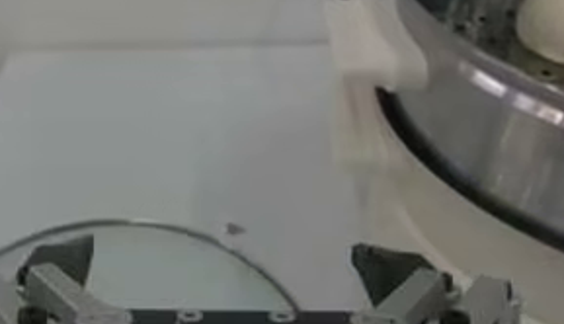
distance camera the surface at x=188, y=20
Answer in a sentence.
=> The estimated depth of the surface at x=188, y=20 from the camera is 67.9 cm.
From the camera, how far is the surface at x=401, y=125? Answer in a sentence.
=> Looking through the camera, the surface at x=401, y=125 is about 35.3 cm away.
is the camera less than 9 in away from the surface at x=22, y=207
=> No
